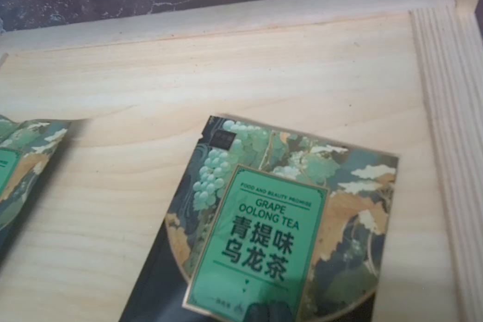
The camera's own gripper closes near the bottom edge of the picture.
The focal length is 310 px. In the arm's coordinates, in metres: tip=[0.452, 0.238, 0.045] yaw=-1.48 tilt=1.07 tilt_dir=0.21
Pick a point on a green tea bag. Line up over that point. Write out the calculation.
Green tea bag: pixel (276, 233)
Where the gripper would land: (272, 321)
Gap right in the image: about 0.002 m
Gap up in the image: about 0.025 m
Image right, in the arm's axes = (cos(yaw), sin(yaw)) = (cos(-1.48), sin(-1.48)) = (0.091, -0.996)
Image up, in the arm's axes = (-sin(yaw), cos(yaw)) = (0.996, 0.091)
Move = gap right * image right + gap up * image up = 0.002 * (0.091, -0.996) + 0.025 * (0.996, 0.091) = (0.025, 0.000) m
Target = tip + move = (0.452, 0.238) + (0.025, 0.000) = (0.477, 0.238) m
Distance to move = sqrt(0.025^2 + 0.000^2) = 0.025 m
Lined up before moving (within 0.02 m)? 0.025 >= 0.02, so no
